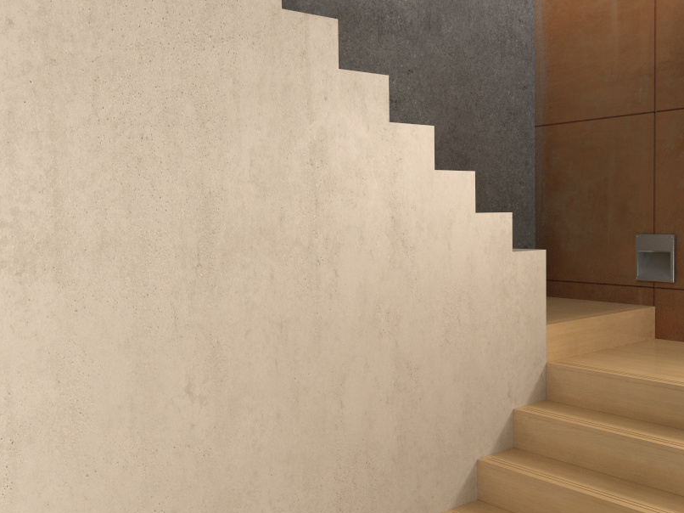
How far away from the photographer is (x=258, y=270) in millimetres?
2576

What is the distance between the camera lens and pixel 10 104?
2.04 metres

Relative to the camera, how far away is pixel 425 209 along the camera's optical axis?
3.08 metres

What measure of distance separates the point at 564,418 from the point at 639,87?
2025mm

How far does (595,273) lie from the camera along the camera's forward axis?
14.9ft

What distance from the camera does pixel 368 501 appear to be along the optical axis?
2934 millimetres

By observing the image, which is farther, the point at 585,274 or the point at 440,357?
the point at 585,274

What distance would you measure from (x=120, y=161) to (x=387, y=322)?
1.23 meters

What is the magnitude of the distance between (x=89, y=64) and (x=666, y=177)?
3.20 m

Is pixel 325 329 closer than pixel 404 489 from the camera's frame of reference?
Yes

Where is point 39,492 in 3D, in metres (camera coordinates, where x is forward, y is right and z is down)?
(2.13, -0.86, 0.67)

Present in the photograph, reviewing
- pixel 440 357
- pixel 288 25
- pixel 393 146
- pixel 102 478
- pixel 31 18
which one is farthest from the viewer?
pixel 440 357

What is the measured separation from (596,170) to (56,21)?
332 centimetres

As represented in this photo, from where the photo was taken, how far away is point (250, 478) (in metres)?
2.58

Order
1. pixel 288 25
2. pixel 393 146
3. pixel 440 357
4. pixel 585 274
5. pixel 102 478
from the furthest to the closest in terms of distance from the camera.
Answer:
pixel 585 274
pixel 440 357
pixel 393 146
pixel 288 25
pixel 102 478

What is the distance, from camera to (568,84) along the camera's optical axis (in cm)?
461

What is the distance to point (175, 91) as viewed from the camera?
235 centimetres

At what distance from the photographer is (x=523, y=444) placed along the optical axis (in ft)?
11.3

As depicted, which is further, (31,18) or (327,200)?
(327,200)

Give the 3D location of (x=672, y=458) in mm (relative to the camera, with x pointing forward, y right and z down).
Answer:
(2906, 1258, 767)

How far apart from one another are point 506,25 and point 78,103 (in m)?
3.15

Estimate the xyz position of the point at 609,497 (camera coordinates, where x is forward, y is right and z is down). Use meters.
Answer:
(2.88, 1.01, 0.91)

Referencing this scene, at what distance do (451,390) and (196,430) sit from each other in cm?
122
